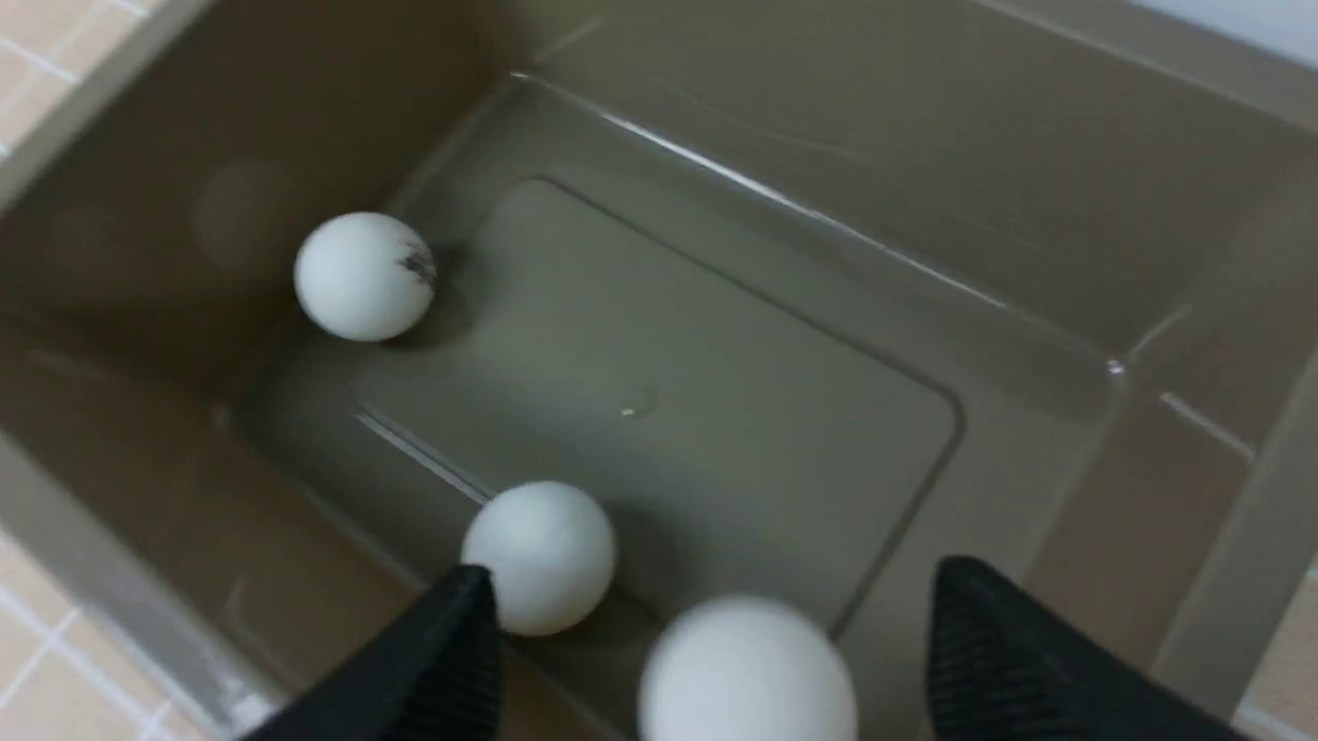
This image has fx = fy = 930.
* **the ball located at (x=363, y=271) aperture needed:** 1.6 inches
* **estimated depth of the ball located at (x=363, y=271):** 10.9 inches
